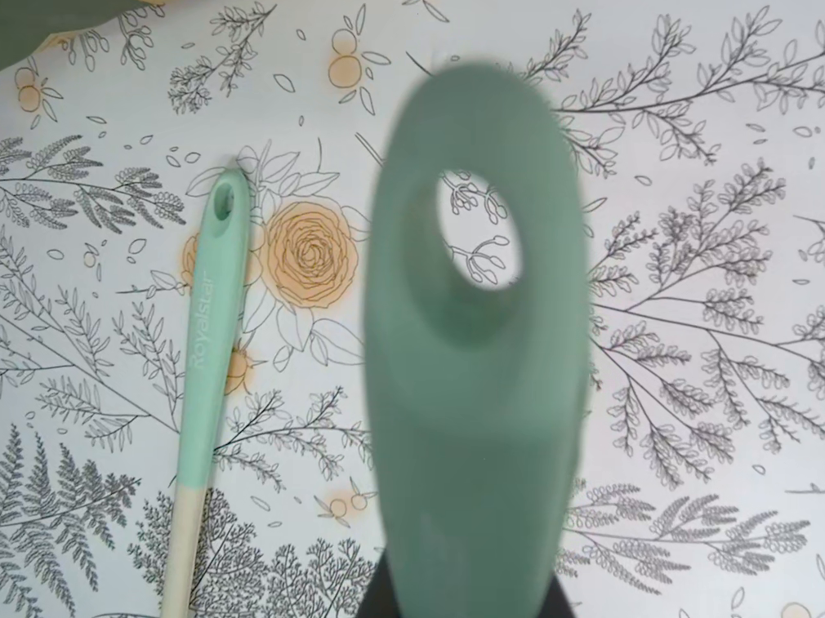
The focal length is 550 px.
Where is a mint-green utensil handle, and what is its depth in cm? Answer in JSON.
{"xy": [225, 224], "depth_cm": 20.6}
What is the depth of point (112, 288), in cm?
22.8
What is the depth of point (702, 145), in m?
0.182
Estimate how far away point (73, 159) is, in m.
0.228
